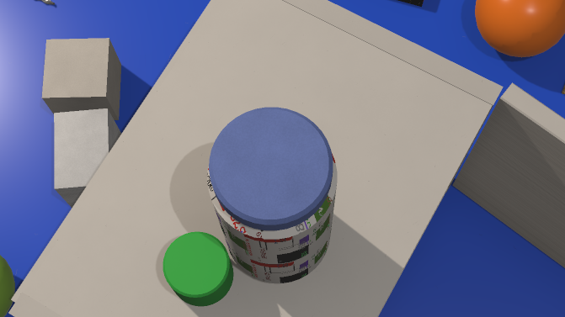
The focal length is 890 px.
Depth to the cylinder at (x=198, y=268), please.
20.1 inches
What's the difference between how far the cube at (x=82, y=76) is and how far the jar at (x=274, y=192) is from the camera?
12.9 inches
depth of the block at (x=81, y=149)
28.1 inches
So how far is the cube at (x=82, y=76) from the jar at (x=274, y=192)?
14.8 inches
